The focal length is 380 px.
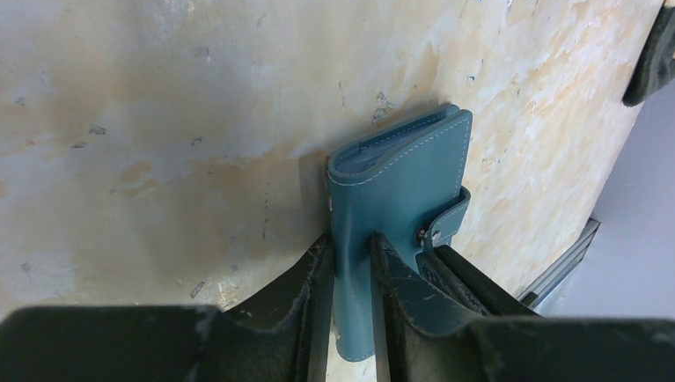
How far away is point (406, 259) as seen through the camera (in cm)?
17.4

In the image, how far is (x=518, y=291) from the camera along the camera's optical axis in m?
0.43

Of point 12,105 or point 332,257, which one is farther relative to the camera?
point 332,257

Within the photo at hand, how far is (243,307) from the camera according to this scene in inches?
3.22

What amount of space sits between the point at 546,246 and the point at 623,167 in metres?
0.24

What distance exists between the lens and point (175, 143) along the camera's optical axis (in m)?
0.10

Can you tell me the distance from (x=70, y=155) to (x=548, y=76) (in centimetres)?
24.1

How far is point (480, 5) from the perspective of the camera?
0.15 metres

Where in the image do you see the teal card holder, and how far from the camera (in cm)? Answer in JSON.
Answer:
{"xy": [400, 172], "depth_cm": 14.1}

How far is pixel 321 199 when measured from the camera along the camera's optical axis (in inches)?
5.52

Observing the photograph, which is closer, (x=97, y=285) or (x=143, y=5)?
(x=143, y=5)

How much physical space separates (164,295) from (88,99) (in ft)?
0.20

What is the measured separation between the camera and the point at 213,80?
9.5 centimetres

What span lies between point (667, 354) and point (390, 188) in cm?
11.2

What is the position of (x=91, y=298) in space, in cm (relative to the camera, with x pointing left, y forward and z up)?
(6.4, 9.9, -2.8)

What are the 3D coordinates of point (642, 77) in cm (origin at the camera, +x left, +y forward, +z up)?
(-29.2, 35.1, 10.8)

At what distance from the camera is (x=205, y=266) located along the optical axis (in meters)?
0.12

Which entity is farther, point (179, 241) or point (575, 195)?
point (575, 195)
